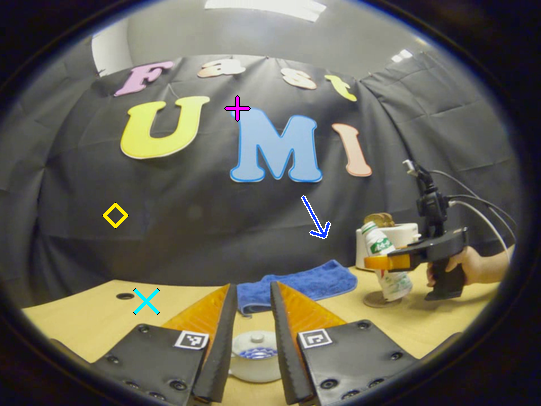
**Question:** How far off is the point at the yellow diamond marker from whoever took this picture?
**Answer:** 410 mm

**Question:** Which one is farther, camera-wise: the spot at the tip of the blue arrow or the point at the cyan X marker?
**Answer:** the spot at the tip of the blue arrow

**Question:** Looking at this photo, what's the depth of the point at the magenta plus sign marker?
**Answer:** 606 mm

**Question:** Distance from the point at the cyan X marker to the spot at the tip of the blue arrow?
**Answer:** 637 mm

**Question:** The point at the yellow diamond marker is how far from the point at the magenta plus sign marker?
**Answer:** 631 mm

